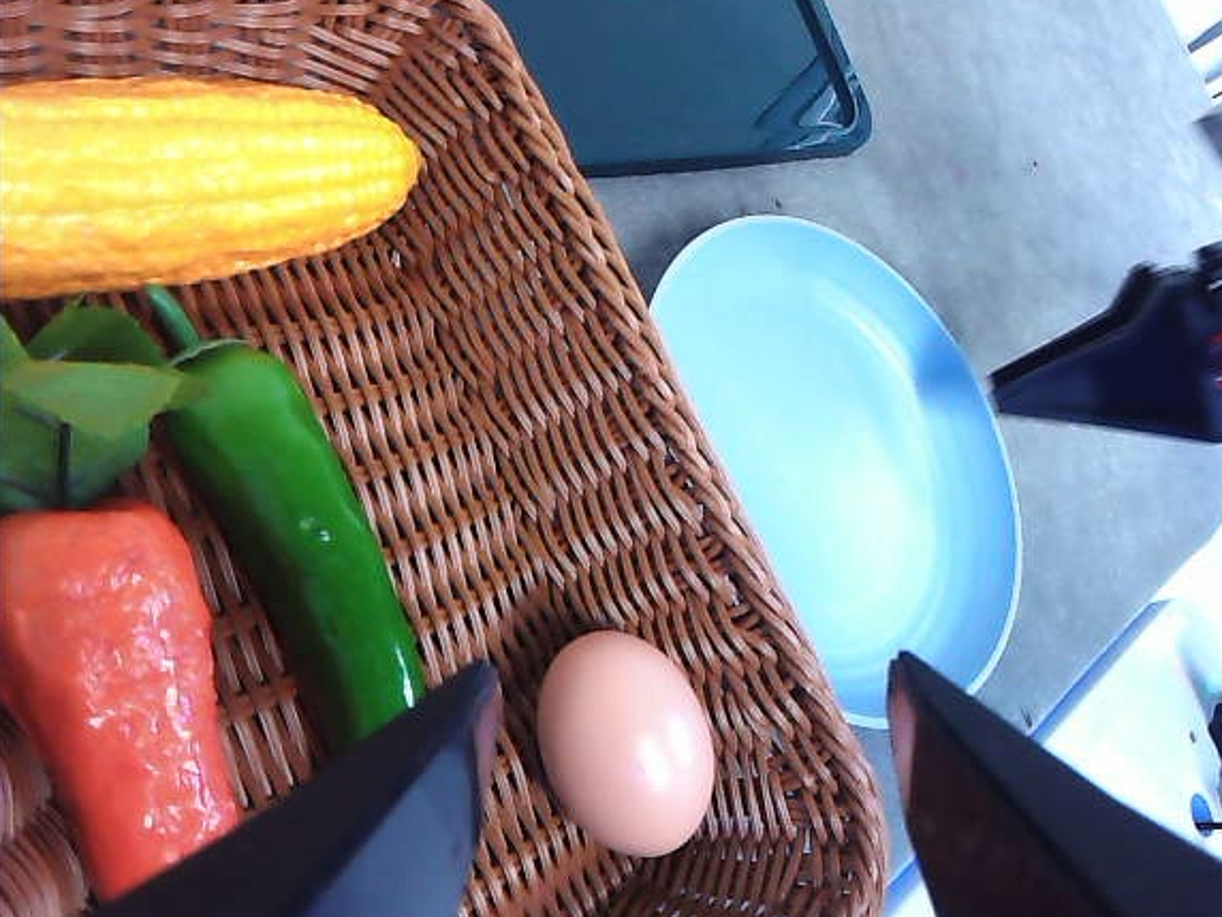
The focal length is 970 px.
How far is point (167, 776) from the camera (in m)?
0.188
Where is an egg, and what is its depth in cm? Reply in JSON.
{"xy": [627, 744], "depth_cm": 24.6}
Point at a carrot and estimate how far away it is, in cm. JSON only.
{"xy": [112, 687], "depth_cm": 18.5}
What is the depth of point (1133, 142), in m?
0.724
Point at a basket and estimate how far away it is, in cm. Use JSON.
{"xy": [701, 576], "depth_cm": 27.5}
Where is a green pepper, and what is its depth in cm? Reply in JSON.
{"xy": [295, 537], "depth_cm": 22.0}
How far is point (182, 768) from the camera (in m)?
0.190
